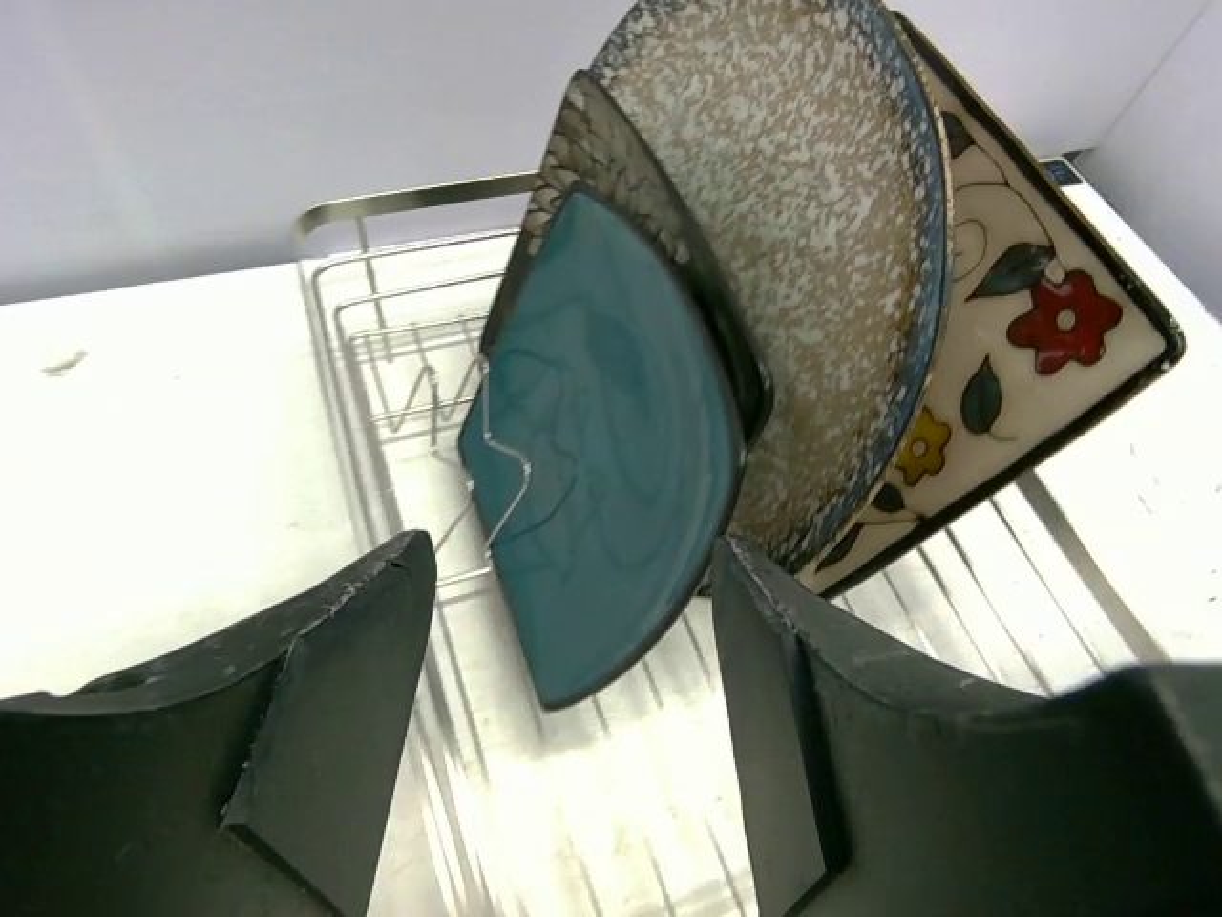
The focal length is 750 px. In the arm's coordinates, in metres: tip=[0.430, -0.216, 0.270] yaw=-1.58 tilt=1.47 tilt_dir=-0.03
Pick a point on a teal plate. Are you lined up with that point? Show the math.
Teal plate: pixel (608, 392)
Going straight down, the gripper lands at: (508, 790)
Offset right in the image ≈ 0.024 m
Offset up in the image ≈ 0.122 m
Image right, in the arm's axes = (cos(yaw), sin(yaw)) = (cos(-1.58), sin(-1.58)) = (-0.009, -1.000)
Image up, in the arm's axes = (-sin(yaw), cos(yaw)) = (1.000, -0.009)
Move = offset right · image right + offset up · image up = 0.024 · (-0.009, -1.000) + 0.122 · (1.000, -0.009) = (0.122, -0.025) m
Goal = tip + move = (0.430, -0.216) + (0.122, -0.025) = (0.552, -0.241) m
Length of the move = √(0.122² + (-0.025)²) = 0.125 m
Lined up (within 0.02 m)? 0.125 ≥ 0.02, so no
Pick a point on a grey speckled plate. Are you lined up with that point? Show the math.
Grey speckled plate: pixel (787, 115)
Going straight down, the gripper lands at: (508, 790)
Offset right in the image ≈ 0.082 m
Offset up in the image ≈ 0.204 m
Image right, in the arm's axes = (cos(yaw), sin(yaw)) = (cos(-1.58), sin(-1.58)) = (-0.009, -1.000)
Image up, in the arm's axes = (-sin(yaw), cos(yaw)) = (1.000, -0.009)
Move = offset right · image right + offset up · image up = 0.082 · (-0.009, -1.000) + 0.204 · (1.000, -0.009) = (0.203, -0.084) m
Goal = tip + move = (0.430, -0.216) + (0.203, -0.084) = (0.633, -0.300) m
Length of the move = √(0.203² + (-0.084)²) = 0.220 m
Lined up (within 0.02 m)? 0.220 ≥ 0.02, so no
